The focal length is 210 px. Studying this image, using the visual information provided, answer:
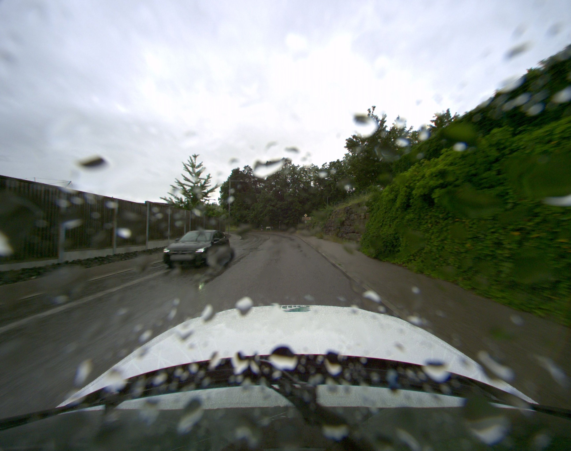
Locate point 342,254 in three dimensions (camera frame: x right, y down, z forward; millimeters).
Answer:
(2578, 1442, 10319)

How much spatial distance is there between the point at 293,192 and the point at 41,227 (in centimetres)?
4735

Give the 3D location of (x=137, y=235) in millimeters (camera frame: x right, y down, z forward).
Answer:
(-8883, 641, 12495)

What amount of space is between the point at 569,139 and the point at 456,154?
1.80 m

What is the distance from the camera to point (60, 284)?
578 centimetres

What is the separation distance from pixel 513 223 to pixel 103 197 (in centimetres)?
1464

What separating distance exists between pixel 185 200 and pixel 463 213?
22.9 metres

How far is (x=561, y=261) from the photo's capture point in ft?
10.7

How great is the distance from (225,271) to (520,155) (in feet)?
27.1

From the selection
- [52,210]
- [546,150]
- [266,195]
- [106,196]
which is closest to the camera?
[546,150]

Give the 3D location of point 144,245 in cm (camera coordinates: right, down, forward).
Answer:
(-884, 128, 1305)

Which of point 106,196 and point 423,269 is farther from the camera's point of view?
point 106,196

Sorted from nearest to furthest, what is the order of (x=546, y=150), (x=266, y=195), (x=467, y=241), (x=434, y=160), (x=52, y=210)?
(x=546, y=150) < (x=467, y=241) < (x=434, y=160) < (x=52, y=210) < (x=266, y=195)

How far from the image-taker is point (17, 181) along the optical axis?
278 inches

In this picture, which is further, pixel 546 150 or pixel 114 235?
pixel 114 235

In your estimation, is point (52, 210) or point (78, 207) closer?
point (52, 210)

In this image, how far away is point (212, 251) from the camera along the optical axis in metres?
8.99

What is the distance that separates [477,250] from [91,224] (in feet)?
45.5

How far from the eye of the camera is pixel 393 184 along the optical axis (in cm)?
959

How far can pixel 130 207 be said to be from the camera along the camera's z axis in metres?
11.9

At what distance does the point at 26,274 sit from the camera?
640 centimetres

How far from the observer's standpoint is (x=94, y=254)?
31.9 ft

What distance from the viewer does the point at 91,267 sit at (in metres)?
7.94
